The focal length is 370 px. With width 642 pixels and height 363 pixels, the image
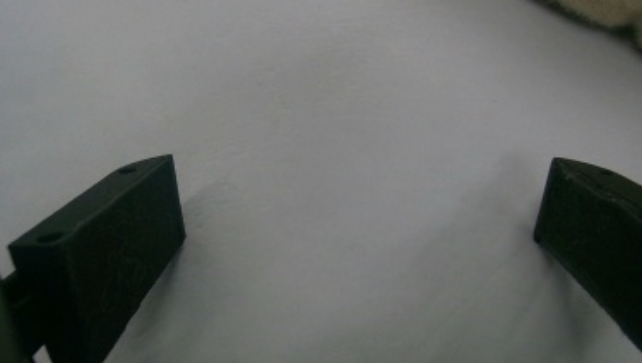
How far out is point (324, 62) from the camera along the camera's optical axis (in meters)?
0.12

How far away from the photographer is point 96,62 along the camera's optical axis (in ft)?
0.40

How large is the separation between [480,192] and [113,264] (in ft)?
0.30

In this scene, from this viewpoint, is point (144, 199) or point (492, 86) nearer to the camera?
point (144, 199)

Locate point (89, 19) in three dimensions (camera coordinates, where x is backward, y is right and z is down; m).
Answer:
(-0.130, -0.080, -0.056)

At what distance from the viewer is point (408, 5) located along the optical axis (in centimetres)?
13.2

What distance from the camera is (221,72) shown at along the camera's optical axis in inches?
4.75

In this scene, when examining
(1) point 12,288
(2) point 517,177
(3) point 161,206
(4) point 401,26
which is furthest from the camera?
(4) point 401,26

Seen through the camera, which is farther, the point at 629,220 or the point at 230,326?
the point at 230,326

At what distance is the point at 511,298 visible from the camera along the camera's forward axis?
0.300 ft

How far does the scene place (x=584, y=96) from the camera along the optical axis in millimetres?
116

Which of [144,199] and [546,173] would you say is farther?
[546,173]

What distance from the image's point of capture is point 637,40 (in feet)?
0.41

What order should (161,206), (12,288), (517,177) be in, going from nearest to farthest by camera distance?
1. (12,288)
2. (161,206)
3. (517,177)

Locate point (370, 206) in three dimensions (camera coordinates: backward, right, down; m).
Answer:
(-0.102, 0.014, 0.007)

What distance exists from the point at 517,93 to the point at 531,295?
0.06 metres

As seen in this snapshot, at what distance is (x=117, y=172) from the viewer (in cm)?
7.8

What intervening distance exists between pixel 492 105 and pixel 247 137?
0.08m

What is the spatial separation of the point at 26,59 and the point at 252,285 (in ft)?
0.35

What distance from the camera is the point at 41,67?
0.401 feet

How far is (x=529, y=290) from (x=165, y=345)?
0.297 feet

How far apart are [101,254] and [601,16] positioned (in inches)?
6.50

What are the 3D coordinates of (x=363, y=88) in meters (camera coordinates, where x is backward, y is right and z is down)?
(-0.118, 0.014, -0.030)
